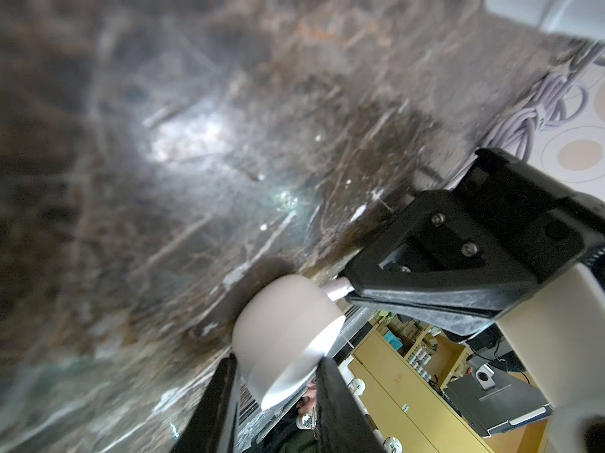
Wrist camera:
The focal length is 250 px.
Distance of the case located at (284, 325) relative to point (293, 283)? [metres] -> 0.015 m
Range to point (114, 410)? [metres] -> 0.068 m
Can you tell me which is farther away, point (415, 57) or point (293, 283)? -> point (293, 283)
How far back from the lens is the case located at (284, 325)? [metres] -> 0.079 m
Could you estimate how far point (312, 354) is from the camera? [metres] -> 0.085 m
what is distance of point (330, 262) to the camera
[metres] -> 0.131 m
